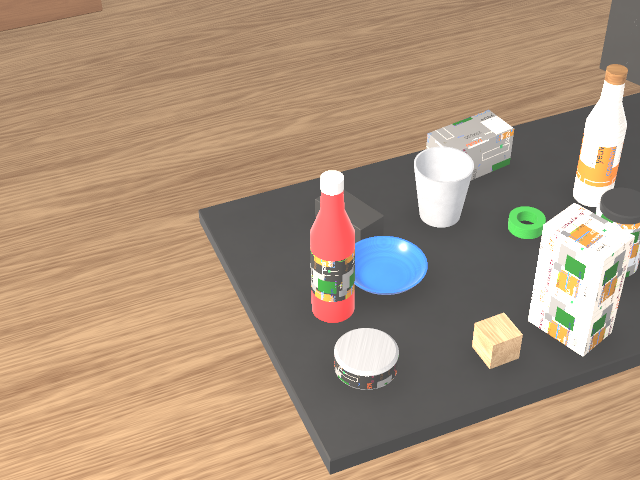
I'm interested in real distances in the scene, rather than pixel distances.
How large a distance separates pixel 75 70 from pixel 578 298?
2169 mm

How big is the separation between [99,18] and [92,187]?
35.07 inches

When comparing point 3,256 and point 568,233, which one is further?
point 3,256

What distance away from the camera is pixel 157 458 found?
2067mm

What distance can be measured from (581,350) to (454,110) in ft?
5.406

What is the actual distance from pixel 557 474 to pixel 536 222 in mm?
663

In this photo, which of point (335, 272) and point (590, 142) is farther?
point (590, 142)

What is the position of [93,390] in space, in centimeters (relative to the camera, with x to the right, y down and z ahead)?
(-47.4, 31.5, 220.2)

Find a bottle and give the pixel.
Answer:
(332, 253)

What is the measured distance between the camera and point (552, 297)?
1.394m

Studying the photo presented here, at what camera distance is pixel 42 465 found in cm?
205.8

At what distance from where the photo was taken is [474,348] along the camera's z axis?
1416mm

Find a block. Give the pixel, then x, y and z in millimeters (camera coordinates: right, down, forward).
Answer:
(497,340), at (231, 131, 1367)

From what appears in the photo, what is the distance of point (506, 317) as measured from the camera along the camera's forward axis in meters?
1.399

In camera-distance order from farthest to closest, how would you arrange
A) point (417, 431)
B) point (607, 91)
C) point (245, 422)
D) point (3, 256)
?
point (3, 256)
point (245, 422)
point (607, 91)
point (417, 431)

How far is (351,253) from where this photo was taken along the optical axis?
1392 millimetres

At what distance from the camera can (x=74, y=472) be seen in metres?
2.044

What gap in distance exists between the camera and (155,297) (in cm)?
241.0

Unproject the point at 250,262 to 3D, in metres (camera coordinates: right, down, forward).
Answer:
(-0.103, 0.033, 1.555)
